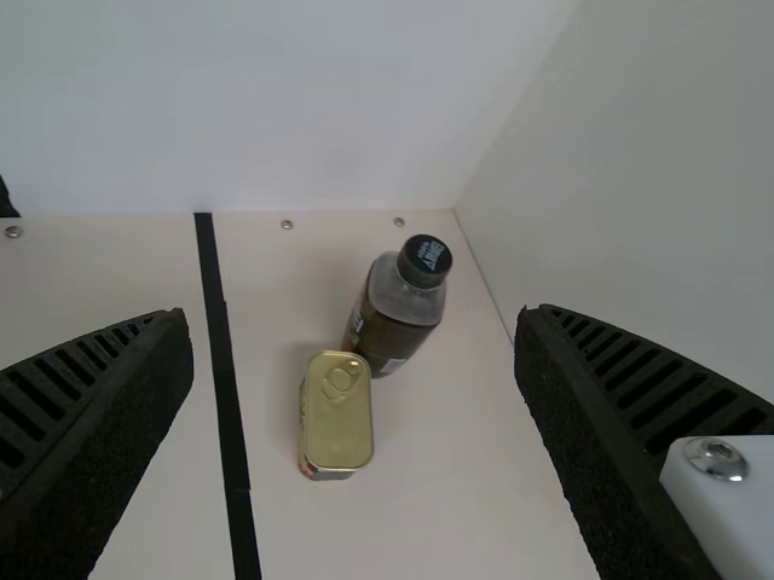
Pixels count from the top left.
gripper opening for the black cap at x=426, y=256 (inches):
1.4
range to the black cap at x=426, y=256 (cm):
35.0
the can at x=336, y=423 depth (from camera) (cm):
38.5
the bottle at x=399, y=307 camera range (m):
0.366
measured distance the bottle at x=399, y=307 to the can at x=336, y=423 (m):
0.109
